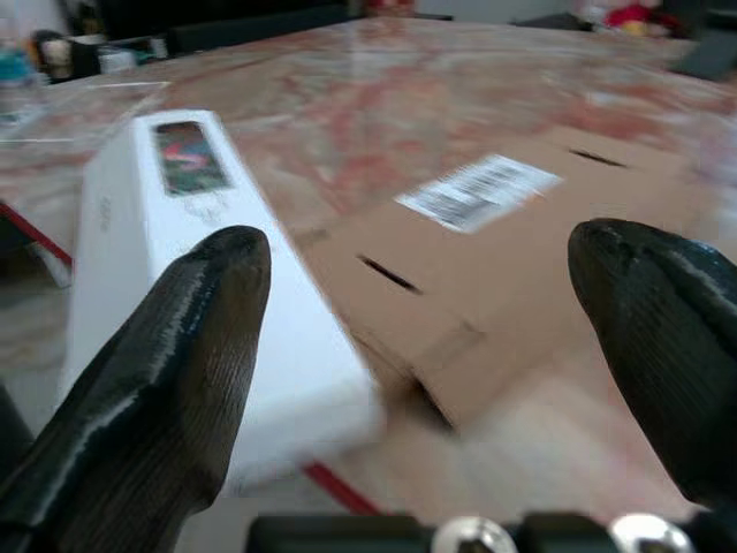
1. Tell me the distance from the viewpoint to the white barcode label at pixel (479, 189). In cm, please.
About 29 centimeters
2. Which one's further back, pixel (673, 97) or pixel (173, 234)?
Pixel (673, 97)
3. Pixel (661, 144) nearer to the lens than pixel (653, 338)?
No
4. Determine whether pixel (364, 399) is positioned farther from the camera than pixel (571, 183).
No
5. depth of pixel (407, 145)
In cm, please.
About 40 centimeters
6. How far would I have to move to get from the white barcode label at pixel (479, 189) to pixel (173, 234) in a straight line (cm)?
About 18 centimeters
